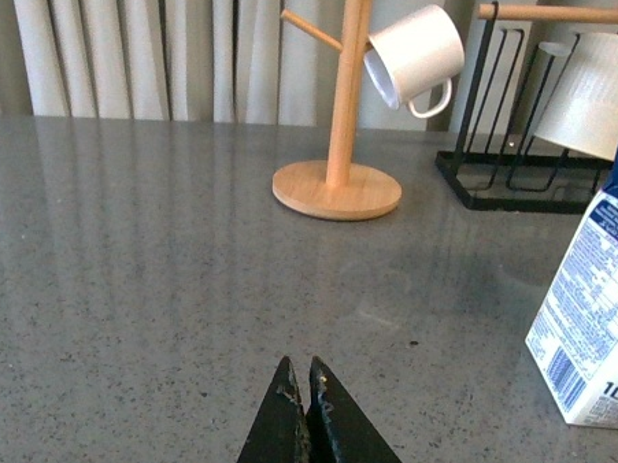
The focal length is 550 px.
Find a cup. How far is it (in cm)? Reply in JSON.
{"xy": [415, 56], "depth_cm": 44.8}
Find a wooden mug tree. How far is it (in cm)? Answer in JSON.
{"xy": [333, 188], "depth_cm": 51.9}
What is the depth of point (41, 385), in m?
0.30
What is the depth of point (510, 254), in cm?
44.8
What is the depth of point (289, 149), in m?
0.65
